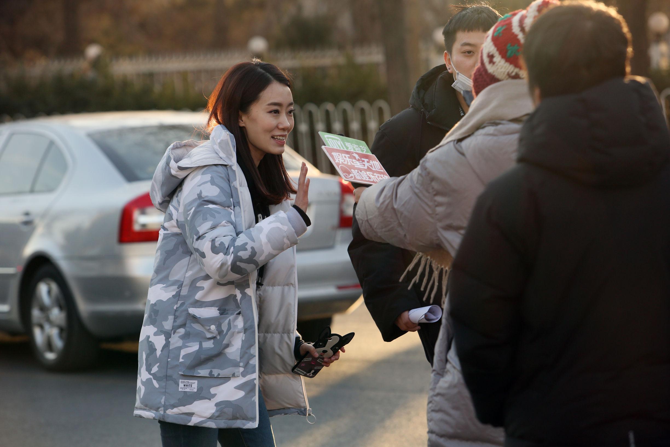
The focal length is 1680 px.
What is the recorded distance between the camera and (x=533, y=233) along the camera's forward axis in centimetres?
320

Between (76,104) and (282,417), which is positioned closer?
(282,417)

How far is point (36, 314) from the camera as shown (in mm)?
11937

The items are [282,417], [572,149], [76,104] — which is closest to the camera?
[572,149]

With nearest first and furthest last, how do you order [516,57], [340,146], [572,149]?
[572,149] < [516,57] < [340,146]

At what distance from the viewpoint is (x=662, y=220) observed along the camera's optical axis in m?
3.24

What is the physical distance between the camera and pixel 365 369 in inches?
447

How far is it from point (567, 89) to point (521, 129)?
0.59 ft

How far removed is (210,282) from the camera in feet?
17.6

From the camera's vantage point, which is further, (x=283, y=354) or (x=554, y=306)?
(x=283, y=354)

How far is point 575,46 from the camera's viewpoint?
10.6 ft

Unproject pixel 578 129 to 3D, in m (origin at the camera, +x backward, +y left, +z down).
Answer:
(-3.13, -0.45, -0.17)

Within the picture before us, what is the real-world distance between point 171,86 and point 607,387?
92.3 ft

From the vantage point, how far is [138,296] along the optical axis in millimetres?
10602

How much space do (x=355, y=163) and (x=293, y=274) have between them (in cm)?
115

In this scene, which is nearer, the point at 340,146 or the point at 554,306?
the point at 554,306

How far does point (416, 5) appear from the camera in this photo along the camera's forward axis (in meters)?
24.0

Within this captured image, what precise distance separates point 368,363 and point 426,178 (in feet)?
25.6

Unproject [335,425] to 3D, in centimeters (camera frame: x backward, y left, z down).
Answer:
(-916, 0, 110)

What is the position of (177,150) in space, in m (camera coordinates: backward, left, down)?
(-5.61, 0.53, -0.24)

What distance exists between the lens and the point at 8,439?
9094mm

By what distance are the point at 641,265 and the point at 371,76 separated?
2640cm

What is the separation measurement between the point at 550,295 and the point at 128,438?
19.8 feet
